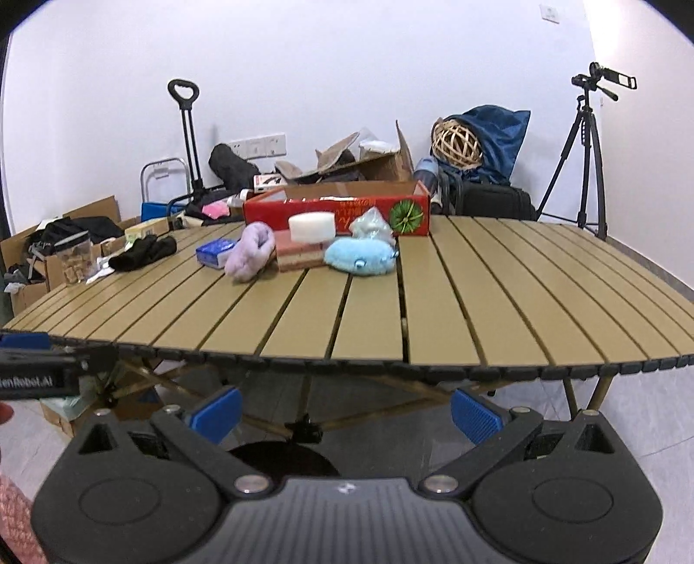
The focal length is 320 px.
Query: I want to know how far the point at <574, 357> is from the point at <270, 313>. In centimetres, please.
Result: about 28.6cm
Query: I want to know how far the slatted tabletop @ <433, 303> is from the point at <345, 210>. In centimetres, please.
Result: about 27.9cm
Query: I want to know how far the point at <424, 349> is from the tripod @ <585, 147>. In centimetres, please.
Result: about 111.7cm
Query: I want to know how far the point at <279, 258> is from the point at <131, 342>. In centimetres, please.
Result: about 21.0cm
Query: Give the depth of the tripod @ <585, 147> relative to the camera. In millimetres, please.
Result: about 787mm
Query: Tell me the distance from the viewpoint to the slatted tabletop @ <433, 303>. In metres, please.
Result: about 0.316m
